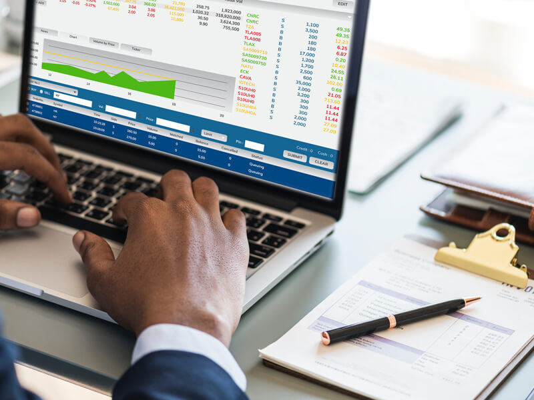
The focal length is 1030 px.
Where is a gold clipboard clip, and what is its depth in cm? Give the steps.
Pixel: (488, 257)
Opposite edges: (438, 250), (526, 266)
Span in pixels = sqrt((526 - 438)^2 + (266 - 250)^2) = 89 px
Real span: about 7.7 cm
Distance = focal length * real span / span in pixels = 1030 * 7.7 / 89 = 89.1 cm
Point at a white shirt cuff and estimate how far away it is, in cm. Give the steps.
Pixel: (187, 345)
Opposite edges: (141, 333), (242, 371)
Span in pixels = sqrt((242 - 141)^2 + (371 - 333)^2) = 108 px
Real span: about 7.6 cm
Distance = focal length * real span / span in pixels = 1030 * 7.6 / 108 = 72.5 cm
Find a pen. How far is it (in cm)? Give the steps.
Pixel: (394, 321)
Opposite edges: (321, 339), (480, 298)
Span in pixels = sqrt((480 - 321)^2 + (339 - 298)^2) = 164 px
Real span: about 12.6 cm
Distance = focal length * real span / span in pixels = 1030 * 12.6 / 164 = 79.1 cm
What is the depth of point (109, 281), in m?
0.782
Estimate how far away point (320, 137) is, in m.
0.905
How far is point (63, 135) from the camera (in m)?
1.035
